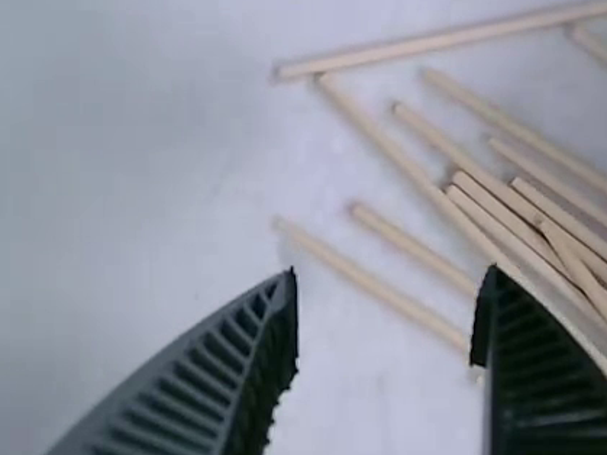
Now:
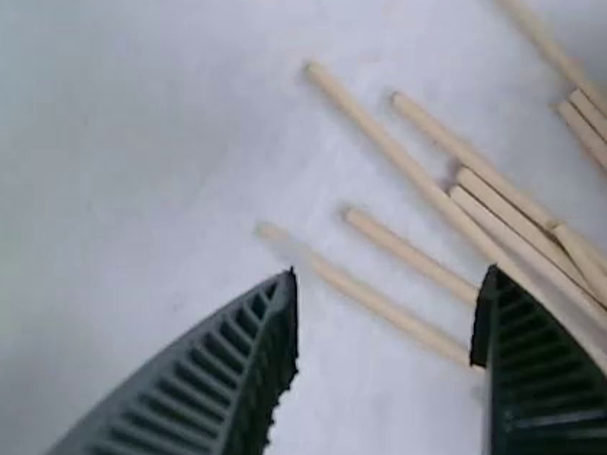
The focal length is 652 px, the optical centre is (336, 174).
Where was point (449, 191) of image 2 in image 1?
[446, 190]
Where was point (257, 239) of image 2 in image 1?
[272, 234]
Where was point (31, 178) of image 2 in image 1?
[65, 179]
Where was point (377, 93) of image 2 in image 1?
[380, 103]
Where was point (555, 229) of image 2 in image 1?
[540, 224]
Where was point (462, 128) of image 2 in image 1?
[457, 133]
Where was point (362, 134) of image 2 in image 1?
[367, 138]
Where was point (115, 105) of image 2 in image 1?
[142, 112]
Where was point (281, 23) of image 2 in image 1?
[293, 39]
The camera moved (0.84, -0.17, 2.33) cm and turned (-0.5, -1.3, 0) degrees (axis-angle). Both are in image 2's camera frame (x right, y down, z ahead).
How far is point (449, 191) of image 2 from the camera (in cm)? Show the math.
Same point in image 1: (446, 190)
Lens distortion: small
With the camera's turn undone = (446, 190) rotated by (0.5, 1.3, 0) degrees = (461, 184)
Parallax in x = 461 − 449 = 12 px
Pixels from centre = 461 − 336 = 125 px
Depth = (focal length × move right − pixels from centre × move ahead) ÷ parallax = (652 × 0.84 − 125 × 2.33) ÷ 12 = (547.68 − 291.25) ÷ 12 = 256.43 ÷ 12 = 21.4 cm
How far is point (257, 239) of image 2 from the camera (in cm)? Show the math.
Same point in image 1: (272, 234)
Lens distortion: small
With the camera's turn undone = (272, 234) rotated by (0.5, 1.3, 0) degrees = (287, 228)
Parallax in x = 287 − 257 = 30 px
Pixels from centre = 287 − 336 = -49 px
Depth = (focal length × move right − pixels from centre × move ahead) ÷ parallax = (652 × 0.84 − (-49) × 2.33) ÷ 30 = (547.68 − (-114.17)) ÷ 30 = 661.85 ÷ 30 = 22.1 cm
